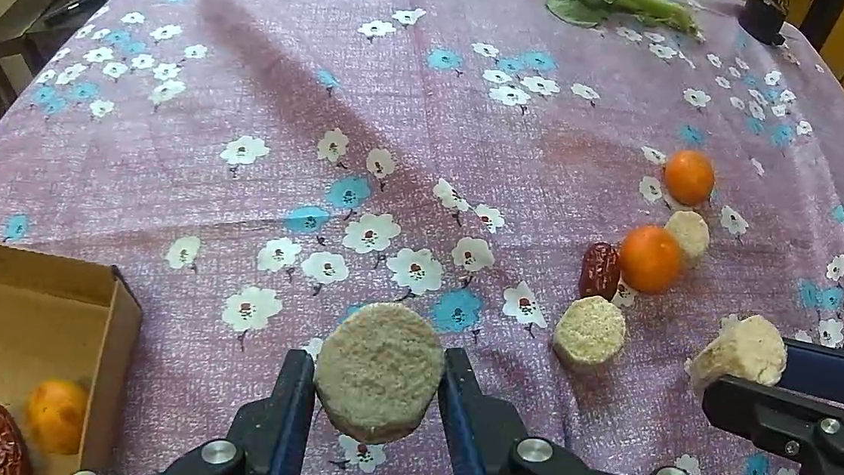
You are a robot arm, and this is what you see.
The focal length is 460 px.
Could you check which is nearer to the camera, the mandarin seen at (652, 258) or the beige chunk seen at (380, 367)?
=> beige chunk
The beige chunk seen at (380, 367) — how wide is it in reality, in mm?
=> 28
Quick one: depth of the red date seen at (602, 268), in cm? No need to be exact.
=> 20
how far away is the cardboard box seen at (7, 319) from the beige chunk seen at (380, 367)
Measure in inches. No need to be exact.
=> 8
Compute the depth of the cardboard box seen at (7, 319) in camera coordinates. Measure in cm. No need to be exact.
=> 19
